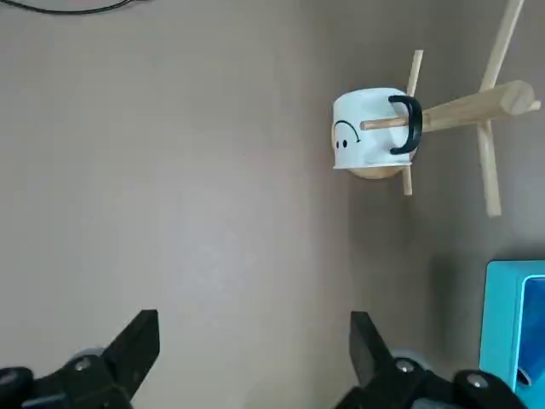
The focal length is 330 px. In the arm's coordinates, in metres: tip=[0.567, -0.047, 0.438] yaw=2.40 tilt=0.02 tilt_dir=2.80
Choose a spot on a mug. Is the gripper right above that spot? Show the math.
Mug: pixel (362, 141)
Spot straight below the gripper: (268, 208)
Offset right in the picture ≈ 0.101 m
Offset up in the picture ≈ 0.098 m
Picture right, in the arm's axes = (cos(yaw), sin(yaw)) = (cos(2.40), sin(2.40)) = (-0.737, 0.675)
Picture up, in the arm's axes = (-sin(yaw), cos(yaw)) = (-0.675, -0.737)
Move = offset right * picture right + offset up * picture up = 0.101 * (-0.737, 0.675) + 0.098 * (-0.675, -0.737) = (-0.141, -0.004) m
Goal = tip + move = (0.567, -0.047) + (-0.141, -0.004) = (0.426, -0.051) m
Length of the move = sqrt((-0.141)^2 + (-0.004)^2) = 0.141 m
Lined up (within 0.02 m)? 0.141 >= 0.02, so no
